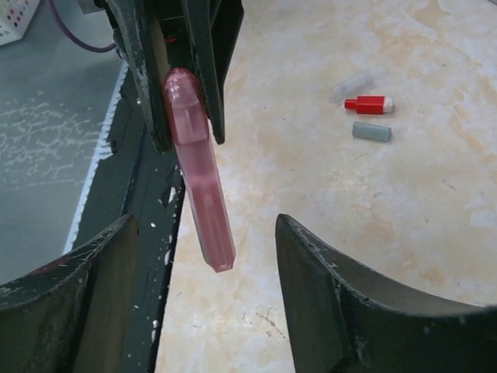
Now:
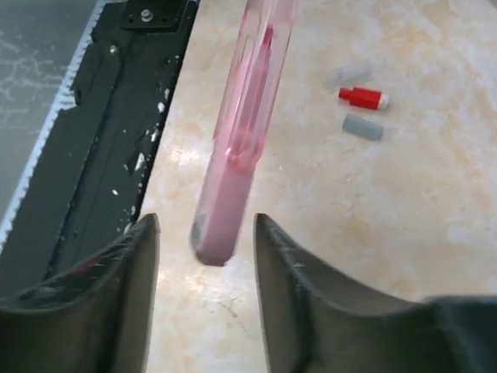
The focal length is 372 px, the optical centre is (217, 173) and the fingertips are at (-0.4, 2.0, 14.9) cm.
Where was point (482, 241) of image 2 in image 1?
out of view
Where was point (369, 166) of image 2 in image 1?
[383, 166]
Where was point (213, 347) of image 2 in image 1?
[256, 356]
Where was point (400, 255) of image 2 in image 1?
[425, 245]
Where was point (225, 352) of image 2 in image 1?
[267, 360]
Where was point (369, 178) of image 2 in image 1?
[385, 178]
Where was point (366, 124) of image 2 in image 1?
[373, 128]
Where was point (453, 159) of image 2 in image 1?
[465, 146]
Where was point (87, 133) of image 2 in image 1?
[124, 176]
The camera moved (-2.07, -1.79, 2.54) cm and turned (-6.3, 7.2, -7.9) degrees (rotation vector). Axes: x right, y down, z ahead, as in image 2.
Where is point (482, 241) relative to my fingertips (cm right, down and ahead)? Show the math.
In image 1: out of view, so can't triangulate
Depth ≈ 25.5 cm
Right of the camera ≈ 18.5 cm
Down from the camera ≈ 4.7 cm
Offset = (right, down, depth) - fingertips = (18.5, 4.7, 25.5) - (-0.4, 2.0, 14.9) = (18.9, 2.7, 10.6) cm
If I closed now, would that point be between the fingertips? no
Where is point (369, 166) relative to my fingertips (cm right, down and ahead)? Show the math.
In image 1: (383, 166)
Lens distortion: small
Corrected for the turn = (383, 166) rotated by (6.3, -7.2, 7.9) degrees = (333, 145)
Shift in x = 333 - 369 = -36 px
Pixels from centre = 333 - 217 = 116 px
Depth = (focal length * move right - pixels from centre * move ahead) / shift = (372 * (-2.07) - 116 * 2.54) / (-36) = (-770.04 - 294.64) / (-36) = -1064.68 / (-36) = 29.6 cm
Right of the camera = (x - centre x) * depth / focal length = (369 - 217) * 29.6 / 372 = 12.1 cm
Down from the camera = (y - centre y) * depth / focal length = (166 - 173) * 29.6 / 372 = -0.6 cm
Offset = (right, down, depth) - fingertips = (12.1, -0.6, 29.6) - (-0.4, 2.0, 14.9) = (12.5, -2.6, 14.7) cm
If I closed now, would that point be between the fingertips? no
